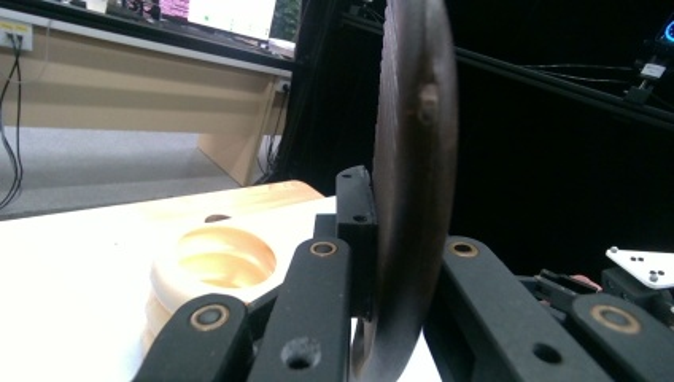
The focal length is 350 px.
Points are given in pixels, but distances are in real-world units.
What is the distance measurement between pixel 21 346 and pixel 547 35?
1299 mm

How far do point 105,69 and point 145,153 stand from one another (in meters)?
0.807

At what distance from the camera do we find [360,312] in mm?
89

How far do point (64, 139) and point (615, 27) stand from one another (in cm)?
243.5

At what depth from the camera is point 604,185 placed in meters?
0.973

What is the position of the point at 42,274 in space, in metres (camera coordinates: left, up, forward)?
(0.265, -0.077, 0.309)

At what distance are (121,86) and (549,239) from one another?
1641 mm

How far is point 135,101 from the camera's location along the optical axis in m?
1.408

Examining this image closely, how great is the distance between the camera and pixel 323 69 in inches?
56.94

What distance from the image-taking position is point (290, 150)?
157.4 centimetres

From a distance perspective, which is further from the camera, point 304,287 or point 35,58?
point 35,58

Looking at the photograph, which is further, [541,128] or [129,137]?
[129,137]

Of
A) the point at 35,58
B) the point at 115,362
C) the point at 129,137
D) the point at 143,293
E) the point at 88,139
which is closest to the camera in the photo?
the point at 115,362

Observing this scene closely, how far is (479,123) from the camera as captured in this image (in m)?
1.157

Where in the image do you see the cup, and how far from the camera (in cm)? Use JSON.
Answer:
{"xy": [215, 266], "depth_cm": 29.1}

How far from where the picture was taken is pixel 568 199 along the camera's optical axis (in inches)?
40.72

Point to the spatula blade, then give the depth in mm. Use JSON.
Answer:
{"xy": [414, 159], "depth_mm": 57}

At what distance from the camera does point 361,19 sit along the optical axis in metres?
1.344

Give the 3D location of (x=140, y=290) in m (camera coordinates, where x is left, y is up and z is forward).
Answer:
(0.187, -0.096, 0.328)
